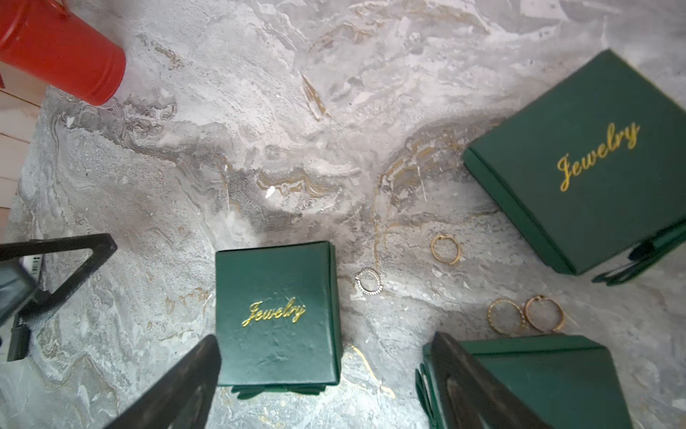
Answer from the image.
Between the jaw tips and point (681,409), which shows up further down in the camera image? point (681,409)
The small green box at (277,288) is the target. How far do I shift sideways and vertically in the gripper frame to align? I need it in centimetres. left by 3.8; down by 3.2
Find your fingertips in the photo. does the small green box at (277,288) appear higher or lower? higher
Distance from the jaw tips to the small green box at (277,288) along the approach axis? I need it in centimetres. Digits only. 6.5
